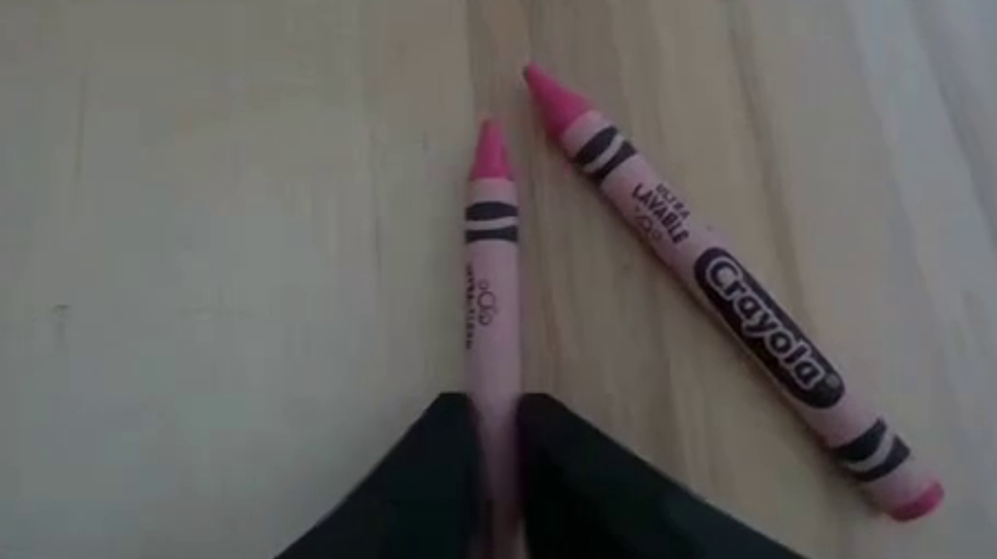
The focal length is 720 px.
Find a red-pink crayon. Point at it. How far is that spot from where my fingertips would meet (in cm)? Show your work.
Where the fingertips would meet: pixel (500, 420), depth ≈ 10.9 cm
Red-pink crayon: pixel (872, 454), depth ≈ 10.2 cm
Forward = object depth − fingertip depth = 10.2 − 10.9 = -0.7 cm
Right of the fingertips ≈ 5.3 cm
Down from the fingertips ≈ 0.4 cm
Total distance = √(forward² + right² + down²) = √((-0.7)² + 5.3² + 0.4²) = 5.4 cm
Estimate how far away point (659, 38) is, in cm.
12.4
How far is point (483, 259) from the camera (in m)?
0.108
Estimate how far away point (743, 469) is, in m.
0.106
